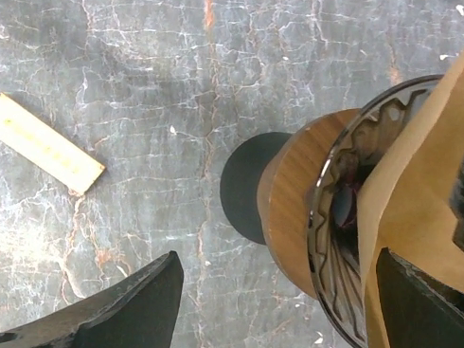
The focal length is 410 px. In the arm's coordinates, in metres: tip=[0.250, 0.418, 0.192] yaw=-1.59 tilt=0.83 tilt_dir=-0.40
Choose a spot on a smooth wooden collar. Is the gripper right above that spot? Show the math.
Smooth wooden collar: pixel (291, 213)
Spot straight below the gripper: (192, 208)
Error right in the image ≈ 0.022 m
Error up in the image ≈ 0.011 m
Image right, in the arm's axes = (cos(yaw), sin(yaw)) = (cos(-1.59), sin(-1.59)) = (-0.019, -1.000)
Image up, in the arm's axes = (-sin(yaw), cos(yaw)) = (1.000, -0.019)
Move = error right · image right + error up · image up = 0.022 · (-0.019, -1.000) + 0.011 · (1.000, -0.019) = (0.011, -0.022) m
Target = tip + move = (0.250, 0.418) + (0.011, -0.022) = (0.261, 0.396) m
Distance to move = √(0.011² + (-0.022)²) = 0.025 m
Lined up (within 0.02 m)? 0.025 ≥ 0.02, so no
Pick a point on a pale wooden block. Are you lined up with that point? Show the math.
Pale wooden block: pixel (40, 142)
Spot straight below the gripper: (192, 208)
Error right in the image ≈ -0.099 m
Error up in the image ≈ 0.048 m
Image right, in the arm's axes = (cos(yaw), sin(yaw)) = (cos(-1.59), sin(-1.59)) = (-0.019, -1.000)
Image up, in the arm's axes = (-sin(yaw), cos(yaw)) = (1.000, -0.019)
Move = error right · image right + error up · image up = -0.099 · (-0.019, -1.000) + 0.048 · (1.000, -0.019) = (0.050, 0.098) m
Target = tip + move = (0.250, 0.418) + (0.050, 0.098) = (0.300, 0.516) m
Distance to move = √(0.050² + 0.098²) = 0.110 m
Lined up (within 0.02 m)? 0.110 ≥ 0.02, so no
